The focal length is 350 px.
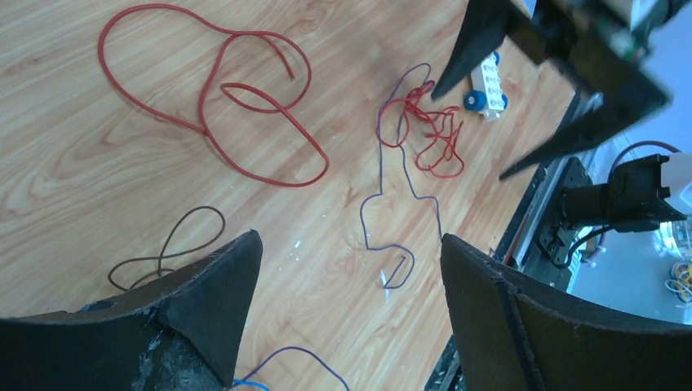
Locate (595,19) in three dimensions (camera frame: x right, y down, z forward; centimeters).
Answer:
(13.9, -10.2, 19.9)

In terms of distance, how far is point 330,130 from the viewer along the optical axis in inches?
14.25

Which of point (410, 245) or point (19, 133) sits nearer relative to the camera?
point (19, 133)

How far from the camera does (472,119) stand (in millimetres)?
483

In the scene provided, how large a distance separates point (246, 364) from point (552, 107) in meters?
0.61

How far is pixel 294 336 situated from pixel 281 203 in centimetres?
11.9

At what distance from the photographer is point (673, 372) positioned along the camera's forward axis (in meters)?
0.05

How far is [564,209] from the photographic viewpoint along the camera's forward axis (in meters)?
0.54

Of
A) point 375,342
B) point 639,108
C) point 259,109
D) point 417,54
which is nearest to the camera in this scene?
point 639,108

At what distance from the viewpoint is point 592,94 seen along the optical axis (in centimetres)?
25.5

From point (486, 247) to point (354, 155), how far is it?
0.735ft

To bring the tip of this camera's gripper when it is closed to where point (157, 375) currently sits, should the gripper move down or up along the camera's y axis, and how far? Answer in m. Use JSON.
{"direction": "down", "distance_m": 0.018}

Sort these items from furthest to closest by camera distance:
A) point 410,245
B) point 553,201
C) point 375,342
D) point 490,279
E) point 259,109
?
point 553,201 → point 410,245 → point 375,342 → point 259,109 → point 490,279

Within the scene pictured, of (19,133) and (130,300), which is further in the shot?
(19,133)

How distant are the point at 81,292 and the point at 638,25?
38.6 cm

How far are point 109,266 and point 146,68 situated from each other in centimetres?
15.7

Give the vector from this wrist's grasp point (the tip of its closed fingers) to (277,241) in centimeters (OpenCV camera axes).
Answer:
(-6.5, 2.1, 16.7)

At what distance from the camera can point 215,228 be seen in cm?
29.0

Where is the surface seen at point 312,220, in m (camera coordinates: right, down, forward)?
(-0.038, 0.021, 0.337)

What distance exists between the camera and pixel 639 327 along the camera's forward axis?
0.186 feet

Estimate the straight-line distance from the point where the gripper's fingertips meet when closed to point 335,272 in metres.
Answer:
0.20

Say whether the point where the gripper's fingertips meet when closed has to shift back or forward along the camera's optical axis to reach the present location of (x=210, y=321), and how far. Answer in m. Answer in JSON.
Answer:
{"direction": "back", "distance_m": 0.054}

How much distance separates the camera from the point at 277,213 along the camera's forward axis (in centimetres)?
32.0

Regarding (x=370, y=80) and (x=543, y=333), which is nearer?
(x=543, y=333)

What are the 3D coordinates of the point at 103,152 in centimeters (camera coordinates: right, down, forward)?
(-18.3, -3.4, 25.7)

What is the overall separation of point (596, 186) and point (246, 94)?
0.50 metres

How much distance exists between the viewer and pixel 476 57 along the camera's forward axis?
11.33 inches
